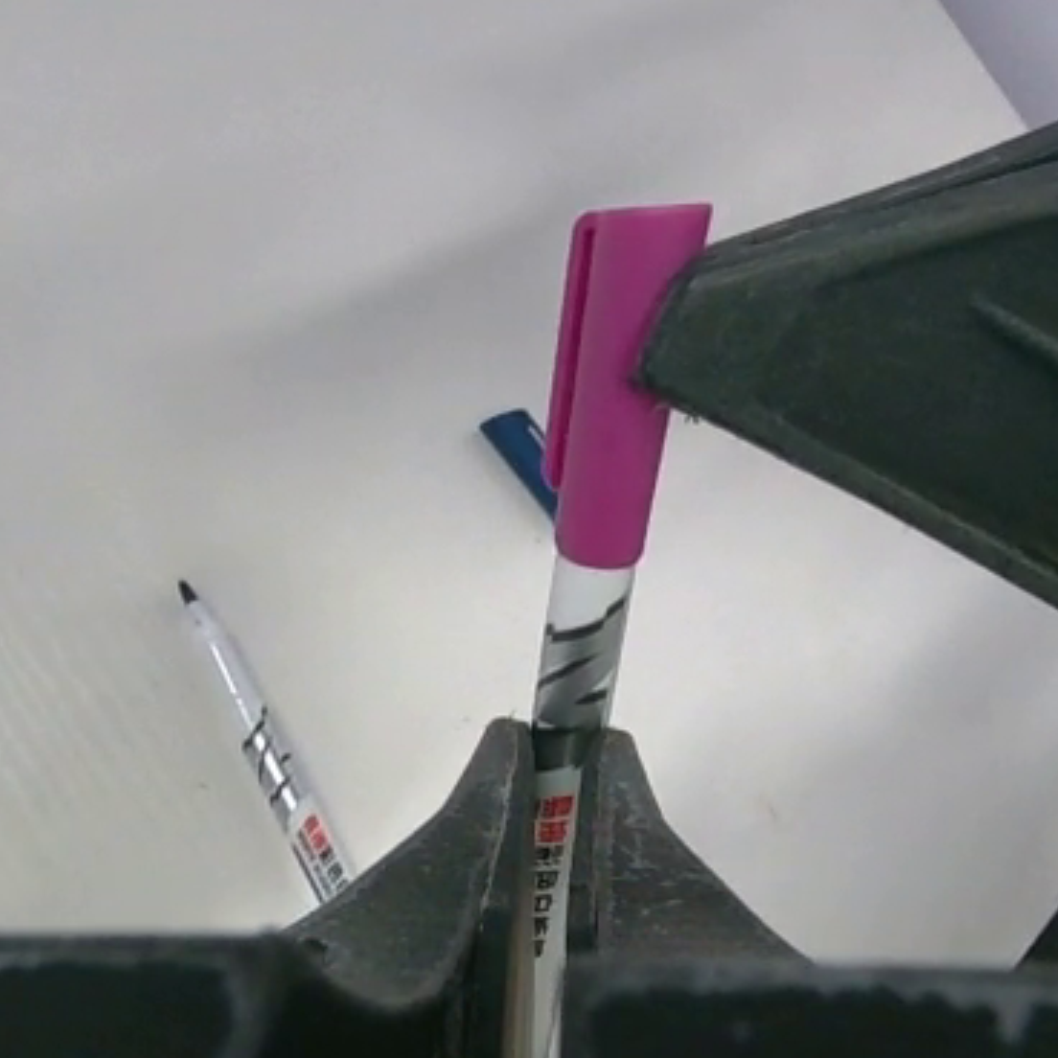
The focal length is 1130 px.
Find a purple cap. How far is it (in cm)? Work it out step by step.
Position in the image: (605, 432)
Opposite edges: (574, 558), (644, 208)
Size in the image = √((644 - 574)² + (558 - 208)²) = 357 px
True size ≈ 3.9 cm
Depth = focal length · true size / size in the image = 1130 · 3.9 / 357 = 12.3 cm
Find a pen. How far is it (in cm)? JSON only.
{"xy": [297, 812], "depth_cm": 27.7}
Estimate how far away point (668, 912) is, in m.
0.086
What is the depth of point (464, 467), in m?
0.339
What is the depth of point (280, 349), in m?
0.321
